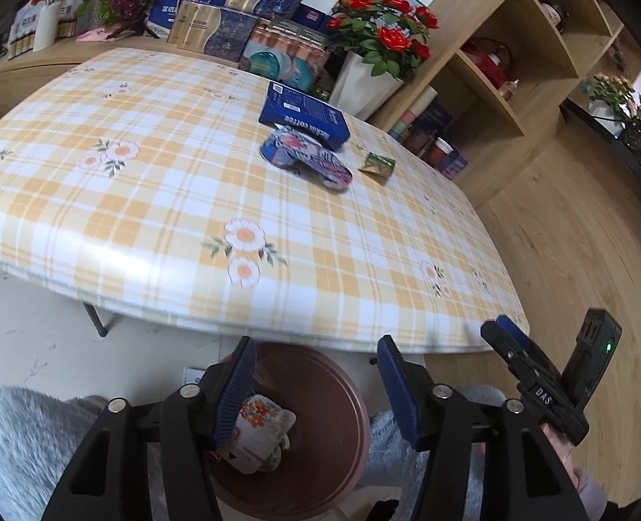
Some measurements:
range to the round reddish-brown plastic trash bin located at (x=317, y=437) - 415mm
the point at (x=323, y=270) distance to camera - 255mm
depth offset the point at (x=444, y=381) relative to the desk located at (x=188, y=210) - 646mm
larger camera distance the point at (x=454, y=220) or the point at (x=242, y=434) - the point at (x=454, y=220)
lens-to-point at (x=371, y=171) distance - 436mm
the point at (x=197, y=62) depth value - 426mm
camera range to the point at (x=205, y=128) - 292mm
